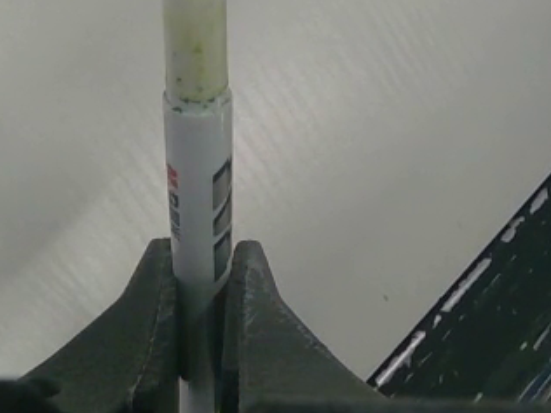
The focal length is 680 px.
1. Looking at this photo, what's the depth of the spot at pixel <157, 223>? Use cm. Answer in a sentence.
That's 20.3 cm.
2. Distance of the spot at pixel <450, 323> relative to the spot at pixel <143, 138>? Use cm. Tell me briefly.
roughly 14.1 cm
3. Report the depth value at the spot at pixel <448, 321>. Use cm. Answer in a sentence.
The depth is 26.4 cm.
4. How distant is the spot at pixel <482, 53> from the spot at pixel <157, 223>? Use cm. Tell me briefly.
Best guess: 13.9 cm.
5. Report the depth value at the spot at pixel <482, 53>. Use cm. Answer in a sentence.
I'd say 25.4 cm.
